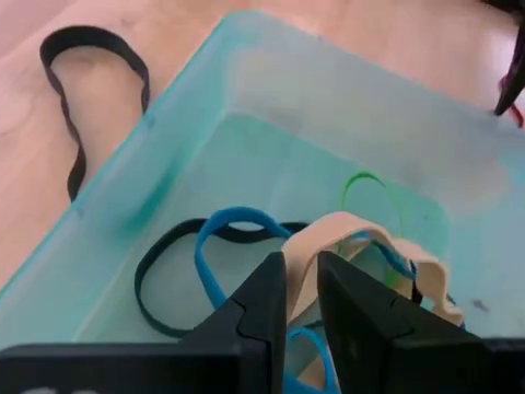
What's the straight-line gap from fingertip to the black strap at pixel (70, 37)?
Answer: 22.5 cm
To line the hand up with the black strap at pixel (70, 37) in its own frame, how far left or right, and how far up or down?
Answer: 14.0 cm left / 7.8 cm up
